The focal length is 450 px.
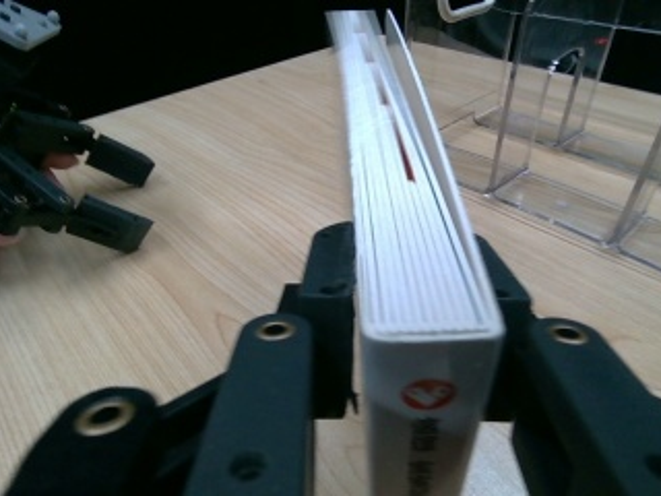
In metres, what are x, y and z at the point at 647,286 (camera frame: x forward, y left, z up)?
(0.224, -0.167, -0.020)

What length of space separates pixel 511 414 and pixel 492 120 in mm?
363

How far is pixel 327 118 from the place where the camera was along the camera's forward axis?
1.364ft

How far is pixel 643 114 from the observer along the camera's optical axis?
0.385 meters

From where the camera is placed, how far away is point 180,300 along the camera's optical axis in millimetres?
245

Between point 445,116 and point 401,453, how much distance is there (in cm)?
33.3

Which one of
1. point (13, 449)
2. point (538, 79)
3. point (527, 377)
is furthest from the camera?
point (538, 79)

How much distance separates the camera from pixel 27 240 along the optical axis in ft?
0.968

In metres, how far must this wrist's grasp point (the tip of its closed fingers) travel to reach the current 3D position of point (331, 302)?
0.037

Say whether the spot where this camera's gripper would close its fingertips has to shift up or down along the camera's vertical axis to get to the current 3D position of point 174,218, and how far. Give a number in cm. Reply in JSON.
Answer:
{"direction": "up", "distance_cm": 2.9}

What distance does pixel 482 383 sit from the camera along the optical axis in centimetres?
6.8

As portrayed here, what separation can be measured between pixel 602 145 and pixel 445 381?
1.169 feet

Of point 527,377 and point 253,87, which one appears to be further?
point 253,87

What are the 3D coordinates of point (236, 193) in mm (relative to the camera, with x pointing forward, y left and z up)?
(325, 66, 39)

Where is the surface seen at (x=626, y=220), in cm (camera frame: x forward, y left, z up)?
(23.0, -15.9, 1.5)

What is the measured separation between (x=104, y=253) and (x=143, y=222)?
1.55 inches

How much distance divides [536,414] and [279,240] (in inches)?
8.71

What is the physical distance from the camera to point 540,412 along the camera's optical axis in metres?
0.068

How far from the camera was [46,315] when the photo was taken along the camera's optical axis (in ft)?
0.794

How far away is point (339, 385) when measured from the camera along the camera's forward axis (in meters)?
0.081

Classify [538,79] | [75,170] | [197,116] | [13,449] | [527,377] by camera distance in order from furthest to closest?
[197,116] → [75,170] → [538,79] → [13,449] → [527,377]

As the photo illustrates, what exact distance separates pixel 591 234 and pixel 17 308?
0.325 metres

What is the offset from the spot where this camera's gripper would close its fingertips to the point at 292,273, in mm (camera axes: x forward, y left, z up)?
(143, 37, -6)

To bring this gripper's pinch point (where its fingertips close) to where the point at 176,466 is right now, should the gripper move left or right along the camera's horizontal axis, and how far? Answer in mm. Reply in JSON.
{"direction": "left", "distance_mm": 37}

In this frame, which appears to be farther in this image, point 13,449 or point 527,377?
point 13,449

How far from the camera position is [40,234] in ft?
0.982

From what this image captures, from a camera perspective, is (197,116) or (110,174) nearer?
(110,174)
